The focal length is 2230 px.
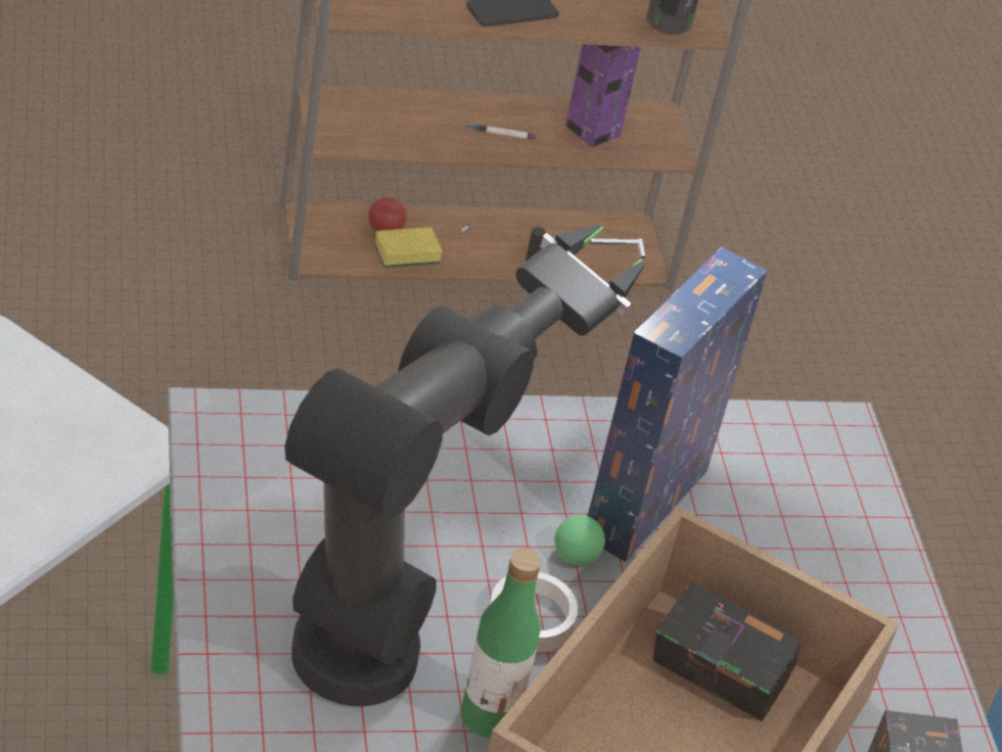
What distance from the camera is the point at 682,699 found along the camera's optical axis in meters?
2.313

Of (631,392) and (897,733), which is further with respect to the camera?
(631,392)

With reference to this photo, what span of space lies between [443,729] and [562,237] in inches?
21.69

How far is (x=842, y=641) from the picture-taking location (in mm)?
2318

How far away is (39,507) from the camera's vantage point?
296.1cm

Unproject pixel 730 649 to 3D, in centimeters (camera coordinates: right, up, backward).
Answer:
(23.4, -27.9, -228.1)

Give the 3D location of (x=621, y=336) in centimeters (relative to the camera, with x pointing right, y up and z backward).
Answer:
(22.3, 7.3, -412.4)

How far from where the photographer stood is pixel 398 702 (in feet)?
7.403

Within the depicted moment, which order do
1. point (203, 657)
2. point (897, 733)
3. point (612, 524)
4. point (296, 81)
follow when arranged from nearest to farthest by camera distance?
point (897, 733) < point (203, 657) < point (612, 524) < point (296, 81)

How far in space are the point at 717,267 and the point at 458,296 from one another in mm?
1796

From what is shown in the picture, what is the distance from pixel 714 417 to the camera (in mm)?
2486

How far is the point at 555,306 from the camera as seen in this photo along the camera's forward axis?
2.370m

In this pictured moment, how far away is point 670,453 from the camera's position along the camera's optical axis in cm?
239.4

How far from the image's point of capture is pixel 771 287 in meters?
4.300

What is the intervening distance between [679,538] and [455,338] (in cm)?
32.5

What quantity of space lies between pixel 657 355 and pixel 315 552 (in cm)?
39.8

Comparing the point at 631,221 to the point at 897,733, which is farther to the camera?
the point at 631,221
